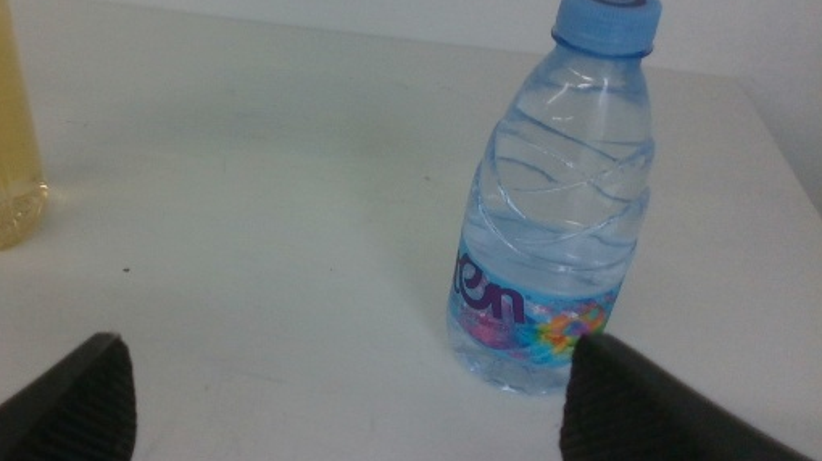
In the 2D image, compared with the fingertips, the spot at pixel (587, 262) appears higher.
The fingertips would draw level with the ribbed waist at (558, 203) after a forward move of 13 cm.
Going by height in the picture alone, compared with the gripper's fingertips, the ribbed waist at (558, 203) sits higher.
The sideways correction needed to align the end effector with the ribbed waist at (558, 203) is 7 cm right.
